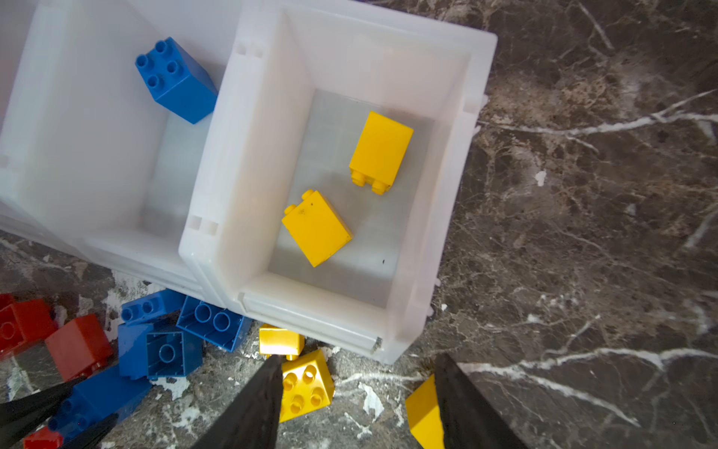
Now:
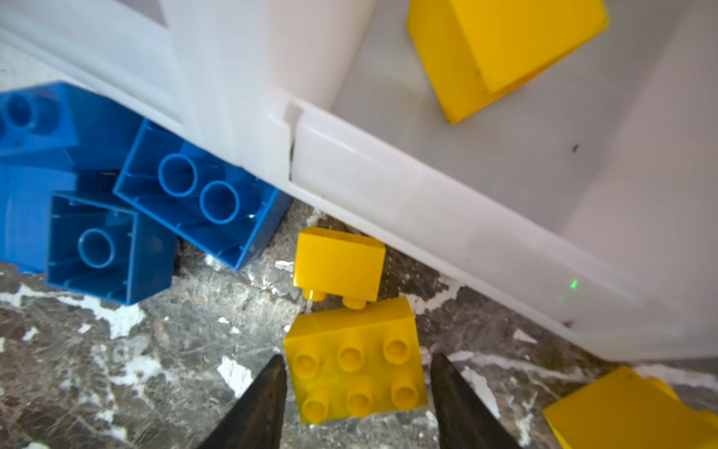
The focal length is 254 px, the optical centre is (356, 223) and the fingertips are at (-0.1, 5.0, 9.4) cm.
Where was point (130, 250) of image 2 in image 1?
[182, 349]
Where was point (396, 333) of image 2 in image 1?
[310, 368]
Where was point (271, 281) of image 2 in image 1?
[252, 353]
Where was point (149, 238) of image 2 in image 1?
[188, 343]
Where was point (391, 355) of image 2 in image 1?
[307, 379]
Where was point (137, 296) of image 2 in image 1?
[188, 372]
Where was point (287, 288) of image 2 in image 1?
[260, 355]
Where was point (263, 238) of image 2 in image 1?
[245, 331]
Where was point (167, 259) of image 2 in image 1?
[198, 353]
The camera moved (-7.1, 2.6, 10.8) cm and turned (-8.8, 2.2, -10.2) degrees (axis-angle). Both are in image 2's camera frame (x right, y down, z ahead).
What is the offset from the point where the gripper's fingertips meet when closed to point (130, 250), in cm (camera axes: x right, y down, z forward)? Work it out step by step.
Same point in image 1: (182, 349)
Lens distortion: small
Without the rotation = (182, 349) rotated by (8.8, -2.2, 10.2) degrees = (161, 275)
Parallax in x = 161 − 130 = 31 px
Pixels from centre = 161 − 356 = -195 px
Depth = (focal length × move right − pixels from centre × move ahead) / parallax = (254 × (-7.1) − (-195) × 10.8) / 31 = (-1803.4 − (-2106)) / 31 = 302.6 / 31 = 9.8 cm
Right of the camera = (x − centre x) × depth / focal length = (130 − 356) × 9.8 / 254 = -8.7 cm
Down from the camera = (y − centre y) × depth / focal length = (250 − 223) × 9.8 / 254 = 1.0 cm
Offset = (right, down, depth) − fingertips = (-8.7, 1.0, 9.8) − (-0.1, 5.0, 9.4) = (-8.6, -4.0, 0.4) cm
Between the fingers? no
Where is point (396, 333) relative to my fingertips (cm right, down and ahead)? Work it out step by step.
Same point in image 1: (310, 368)
Lens distortion: small
Without the rotation = (310, 368) rotated by (8.8, -2.2, 10.2) degrees = (283, 311)
Parallax in x = 283 − 396 = -113 px
Pixels from centre = 283 − 356 = -73 px
Depth = (focal length × move right − pixels from centre × move ahead) / parallax = (254 × (-7.1) − (-73) × 10.8) / (-113) = (-1803.4 − (-788.4)) / (-113) = -1015 / (-113) = 9.0 cm
Right of the camera ≈ 1.4 cm
Down from the camera ≈ 3.6 cm
Offset = (right, down, depth) − fingertips = (1.4, 3.6, 9.0) − (-0.1, 5.0, 9.4) = (1.5, -1.4, -0.4) cm
Between the fingers? maybe
